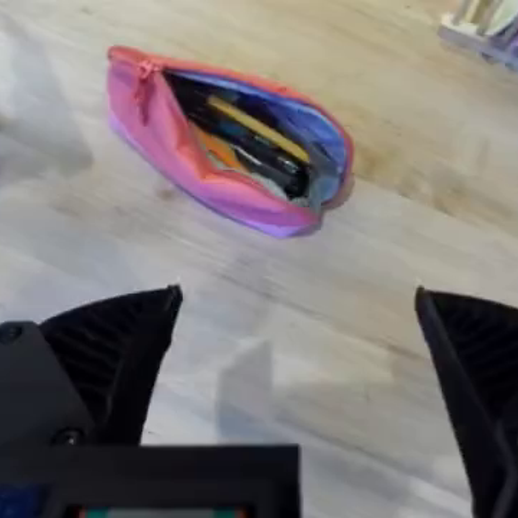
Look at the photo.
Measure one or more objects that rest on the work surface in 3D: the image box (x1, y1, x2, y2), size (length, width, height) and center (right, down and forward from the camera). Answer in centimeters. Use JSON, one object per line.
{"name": "pink pencil case", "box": [108, 46, 354, 237], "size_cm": [21.2, 10.3, 9.4], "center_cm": [-2.9, -9.2, 44.1]}

